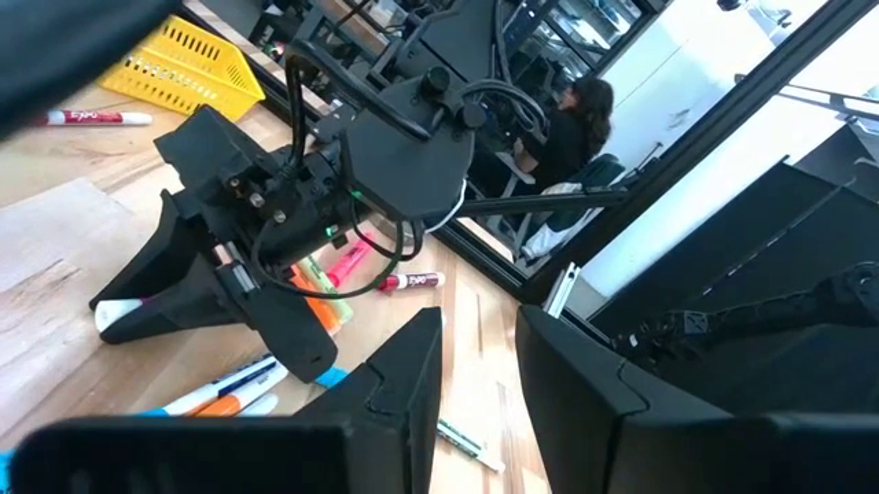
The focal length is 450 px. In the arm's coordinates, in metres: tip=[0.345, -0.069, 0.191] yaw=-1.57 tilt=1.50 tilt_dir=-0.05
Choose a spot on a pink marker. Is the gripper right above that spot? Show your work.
Pink marker: at (344, 266)
Spot straight below the gripper: below the picture
Offset right in the picture ≈ -0.001 m
Offset up in the picture ≈ 0.307 m
Picture right, in the arm's axes = (cos(yaw), sin(yaw)) = (cos(-1.57), sin(-1.57)) = (0.001, -1.000)
Picture up, in the arm's axes = (-sin(yaw), cos(yaw)) = (1.000, 0.001)
Move = offset right · picture right + offset up · picture up = -0.001 · (0.001, -1.000) + 0.307 · (1.000, 0.001) = (0.307, 0.001) m
Target = tip + move = (0.345, -0.069) + (0.307, 0.001) = (0.652, -0.068) m
Length of the move = √(0.307² + 0.001²) = 0.307 m
Lined up (within 0.02 m)? 0.307 ≥ 0.02, so no
